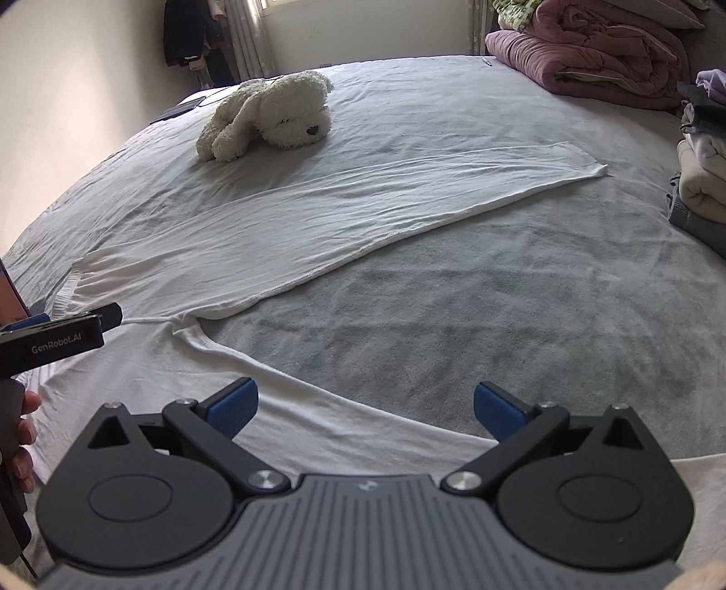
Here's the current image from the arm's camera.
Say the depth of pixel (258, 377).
198 millimeters
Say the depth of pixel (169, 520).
41 millimeters
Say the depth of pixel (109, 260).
342 millimeters
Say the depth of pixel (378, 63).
1074 millimeters
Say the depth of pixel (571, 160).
353 millimeters
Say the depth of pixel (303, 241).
296 millimeters
